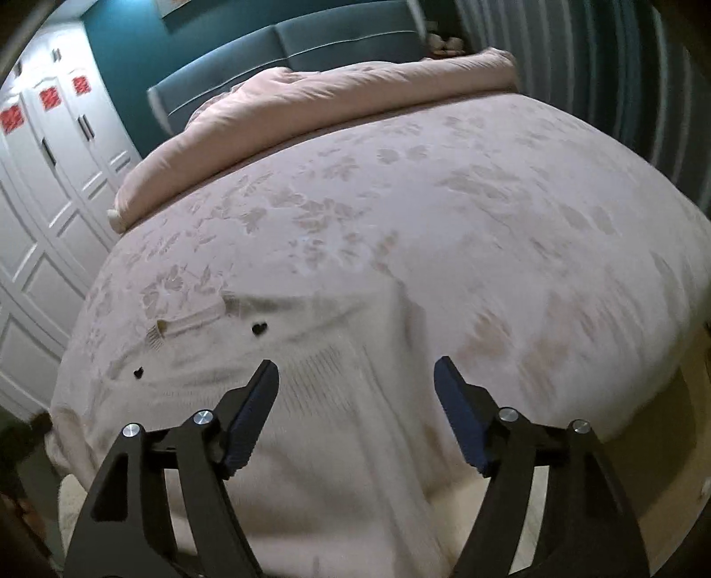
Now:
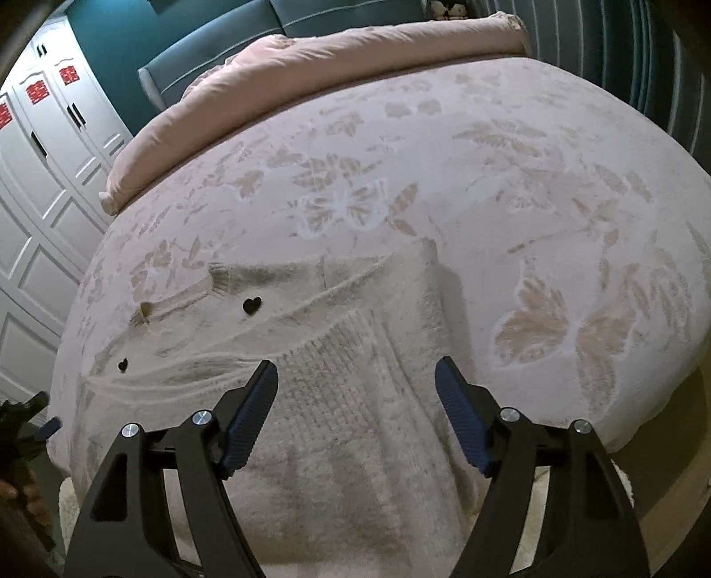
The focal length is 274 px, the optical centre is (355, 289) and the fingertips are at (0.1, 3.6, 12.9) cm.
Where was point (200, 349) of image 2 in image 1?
[214, 362]
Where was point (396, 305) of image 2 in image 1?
[371, 332]
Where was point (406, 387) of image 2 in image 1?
[384, 403]
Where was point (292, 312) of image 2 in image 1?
[292, 336]
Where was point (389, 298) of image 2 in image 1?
[370, 328]
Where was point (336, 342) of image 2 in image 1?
[326, 358]
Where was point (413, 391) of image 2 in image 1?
[390, 406]
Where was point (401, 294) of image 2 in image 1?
[379, 325]
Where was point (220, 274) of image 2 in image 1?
[232, 302]
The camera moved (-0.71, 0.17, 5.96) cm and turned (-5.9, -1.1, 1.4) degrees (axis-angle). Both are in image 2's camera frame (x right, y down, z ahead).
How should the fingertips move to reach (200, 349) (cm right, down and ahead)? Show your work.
Same point in image 1: (214, 362)
Lens distortion: too large to triangulate
Depth by eye ≈ 22.3 cm
Right of the camera ≈ -14.6 cm
Down from the camera ≈ 5.6 cm
Offset = (right, down, depth) − fingertips = (-14.6, 5.6, 22.3) − (0.1, 3.6, 12.9) = (-14.7, 2.0, 9.4) cm
Between the fingers? no
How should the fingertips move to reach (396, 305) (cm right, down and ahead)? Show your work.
Same point in image 1: (371, 332)
Lens distortion: small
With the camera's turn undone = (371, 332) rotated by (5.9, 1.1, -1.4) degrees = (377, 303)
Parallax in x = 377 − 396 = -19 px
Pixels from centre = 377 − 355 = 22 px
Depth = (focal length × move right − pixels from centre × move ahead) / parallax = (274 × (-0.71) − 22 × 5.96) / (-19) = (-194.54 − 131.12) / (-19) = -325.66 / (-19) = 17.1 cm
Right of the camera = (x − centre x) × depth / focal length = (396 − 355) × 17.1 / 274 = 2.6 cm
Down from the camera = (y − centre y) × depth / focal length = (305 − 289) × 17.1 / 274 = 1.0 cm
Offset = (right, down, depth) − fingertips = (2.6, 1.0, 17.1) − (0.1, 3.6, 12.9) = (2.5, -2.6, 4.2) cm
Between the fingers? no
